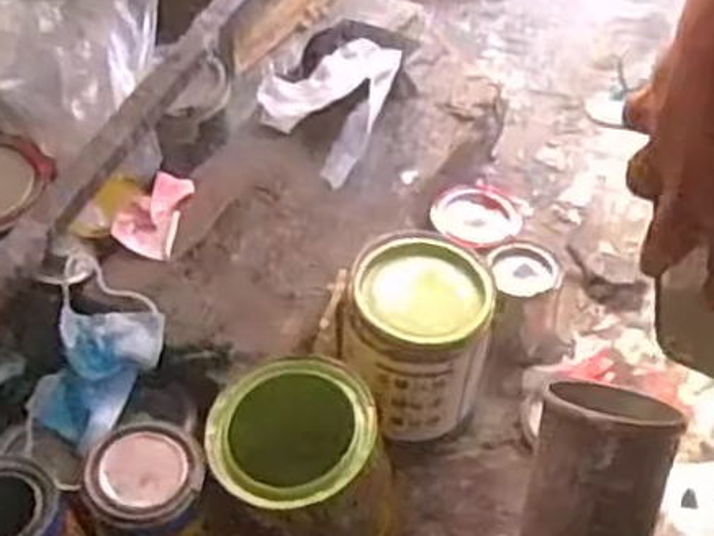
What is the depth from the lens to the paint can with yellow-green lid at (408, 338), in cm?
74.4
